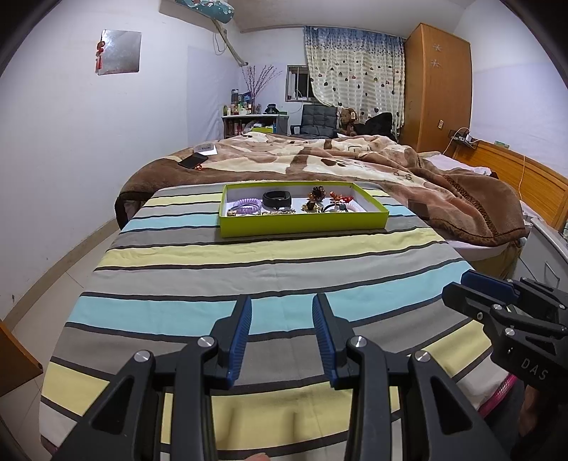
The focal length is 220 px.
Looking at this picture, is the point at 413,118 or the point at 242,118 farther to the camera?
the point at 242,118

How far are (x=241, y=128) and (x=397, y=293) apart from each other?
2.804 meters

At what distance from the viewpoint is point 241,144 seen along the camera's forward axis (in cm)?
120.1

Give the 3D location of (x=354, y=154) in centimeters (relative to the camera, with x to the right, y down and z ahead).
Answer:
(43.3, -52.3, 115.1)

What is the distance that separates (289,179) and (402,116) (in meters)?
2.283

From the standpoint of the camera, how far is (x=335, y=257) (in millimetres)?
280

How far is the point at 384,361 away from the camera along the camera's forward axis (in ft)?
0.210

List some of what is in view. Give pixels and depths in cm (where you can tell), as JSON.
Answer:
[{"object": "striped cloth", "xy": [248, 270], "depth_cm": 25.5}, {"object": "black band", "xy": [277, 199]}, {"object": "wooden wardrobe", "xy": [437, 89], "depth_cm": 121.8}, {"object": "brown blanket", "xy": [373, 160], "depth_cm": 109.1}, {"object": "purple spiral hair tie", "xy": [244, 206]}, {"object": "phone", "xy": [193, 160], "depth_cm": 89.3}]

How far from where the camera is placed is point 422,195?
2.353ft

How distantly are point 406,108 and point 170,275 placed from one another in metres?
2.774

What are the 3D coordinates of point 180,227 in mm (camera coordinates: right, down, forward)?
(-165, -26, 332)

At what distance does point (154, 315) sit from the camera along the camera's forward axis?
0.187 m

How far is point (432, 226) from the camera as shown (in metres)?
0.563

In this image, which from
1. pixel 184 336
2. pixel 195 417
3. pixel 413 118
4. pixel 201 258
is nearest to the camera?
pixel 195 417

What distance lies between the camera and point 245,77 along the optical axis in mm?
2314

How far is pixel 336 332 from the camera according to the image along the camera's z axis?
0.276 ft

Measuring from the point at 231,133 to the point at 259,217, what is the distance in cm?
265.7

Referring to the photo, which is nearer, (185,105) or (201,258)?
(201,258)
